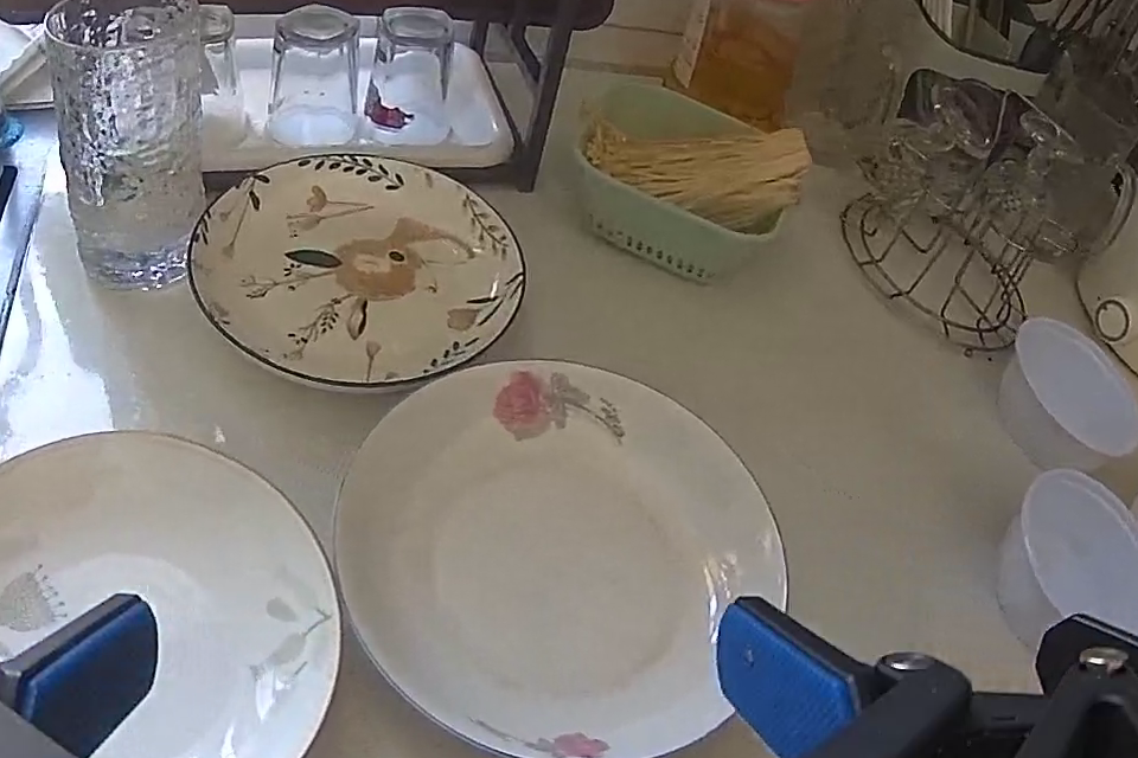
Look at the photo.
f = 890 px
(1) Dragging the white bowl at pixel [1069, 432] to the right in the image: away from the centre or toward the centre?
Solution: away from the centre
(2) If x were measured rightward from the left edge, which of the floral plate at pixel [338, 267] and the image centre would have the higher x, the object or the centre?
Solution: the centre
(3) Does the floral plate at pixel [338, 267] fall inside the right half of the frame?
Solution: no
